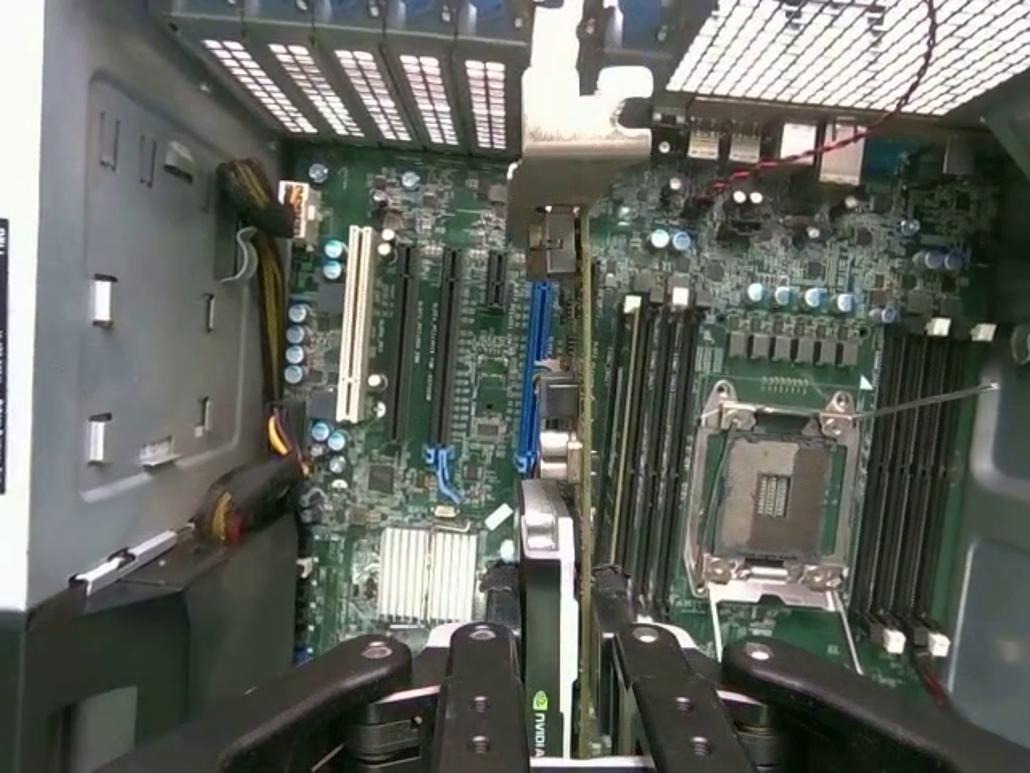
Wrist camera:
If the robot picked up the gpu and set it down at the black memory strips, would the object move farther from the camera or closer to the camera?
Farther
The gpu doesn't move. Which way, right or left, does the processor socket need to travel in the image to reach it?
Left
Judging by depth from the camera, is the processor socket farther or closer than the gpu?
Farther
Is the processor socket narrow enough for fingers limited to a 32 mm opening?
No
